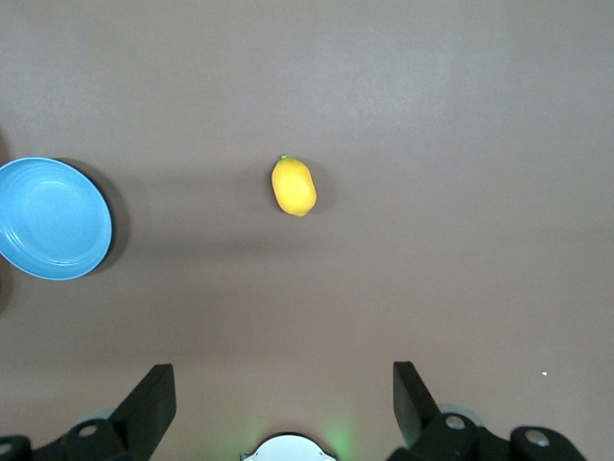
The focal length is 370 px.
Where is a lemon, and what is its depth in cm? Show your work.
Location: (293, 184)
Edge pixels: (284, 154), (302, 215)
Span in the image = sqrt((302 - 284)^2 + (215 - 154)^2) = 64 px
Physical span ≈ 9.5 cm
Distance = focal length * physical span / span in the image = 370 * 9.5 / 64 = 54.9 cm
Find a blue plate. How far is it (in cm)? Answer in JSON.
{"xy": [54, 218], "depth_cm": 59.0}
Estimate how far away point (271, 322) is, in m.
0.652
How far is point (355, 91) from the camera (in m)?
0.549
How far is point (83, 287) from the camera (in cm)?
63.4
